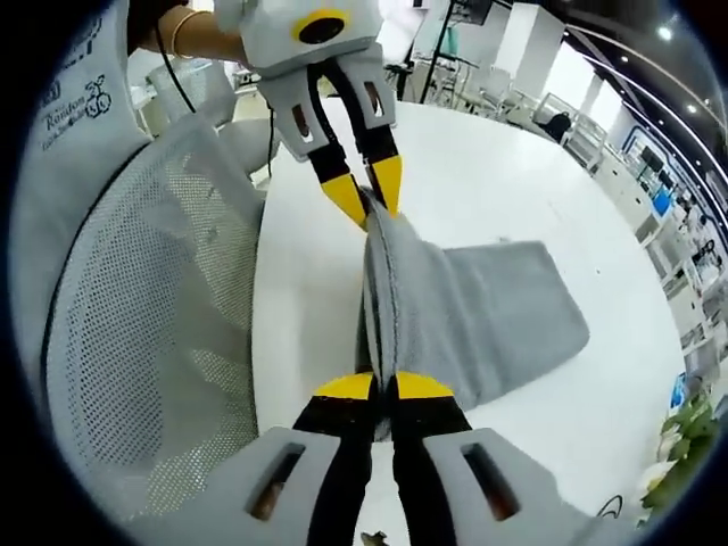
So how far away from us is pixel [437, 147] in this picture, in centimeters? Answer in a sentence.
Relative to the camera, pixel [437, 147] sits at a depth of 46.9 centimeters.

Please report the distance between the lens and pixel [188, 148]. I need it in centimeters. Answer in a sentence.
The depth of pixel [188, 148] is 17.3 centimeters.

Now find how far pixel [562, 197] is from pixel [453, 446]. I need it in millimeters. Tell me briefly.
Straight-line distance, pixel [453, 446] to pixel [562, 197]: 671 millimeters.

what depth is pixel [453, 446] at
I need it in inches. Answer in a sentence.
The camera is separated from pixel [453, 446] by 1.9 inches.

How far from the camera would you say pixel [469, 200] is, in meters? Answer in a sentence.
The distance between the lens and pixel [469, 200] is 0.372 meters.

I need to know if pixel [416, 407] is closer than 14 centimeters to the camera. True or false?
True.

